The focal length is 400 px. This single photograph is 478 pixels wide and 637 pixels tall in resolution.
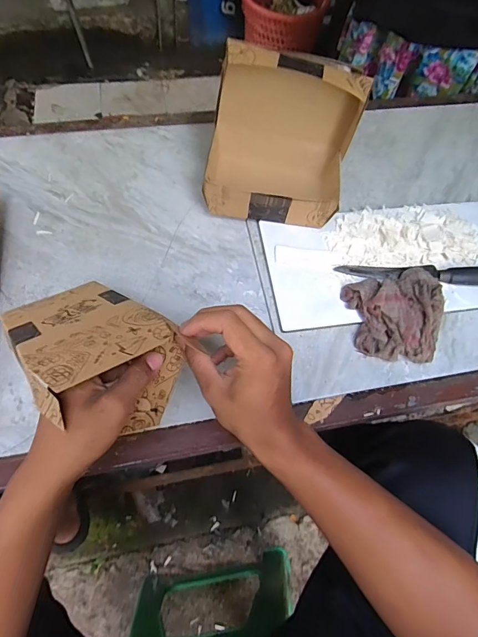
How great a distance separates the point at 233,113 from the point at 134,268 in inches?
9.65

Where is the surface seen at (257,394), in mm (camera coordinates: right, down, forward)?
(16, 63, 332)

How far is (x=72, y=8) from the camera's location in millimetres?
1454

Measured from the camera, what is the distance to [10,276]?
53.4 cm

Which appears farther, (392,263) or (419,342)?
(392,263)

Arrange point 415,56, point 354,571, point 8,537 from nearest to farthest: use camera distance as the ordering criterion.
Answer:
point 8,537
point 354,571
point 415,56

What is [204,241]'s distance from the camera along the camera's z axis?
22.92 inches

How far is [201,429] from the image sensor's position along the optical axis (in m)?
0.47

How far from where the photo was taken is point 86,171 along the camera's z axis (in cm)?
61.7

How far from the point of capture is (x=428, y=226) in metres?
0.60

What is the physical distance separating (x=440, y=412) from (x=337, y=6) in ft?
4.77

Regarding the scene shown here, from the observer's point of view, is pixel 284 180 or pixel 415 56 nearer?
pixel 284 180

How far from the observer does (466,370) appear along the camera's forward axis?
52.6cm

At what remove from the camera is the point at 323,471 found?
34.3cm

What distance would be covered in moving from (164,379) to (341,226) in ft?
1.19

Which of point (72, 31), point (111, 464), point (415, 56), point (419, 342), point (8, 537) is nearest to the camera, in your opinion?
point (8, 537)

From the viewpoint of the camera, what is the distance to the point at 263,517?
991 millimetres

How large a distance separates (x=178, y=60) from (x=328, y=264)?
1.57 meters

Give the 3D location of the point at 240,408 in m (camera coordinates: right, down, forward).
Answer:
(0.001, 0.076, 0.336)

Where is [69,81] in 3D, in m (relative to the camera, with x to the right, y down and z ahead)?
(-0.664, -0.932, 1.558)

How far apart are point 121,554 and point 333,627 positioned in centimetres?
68.0

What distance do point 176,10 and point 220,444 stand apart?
1758 millimetres

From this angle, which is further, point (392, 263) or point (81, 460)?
point (392, 263)
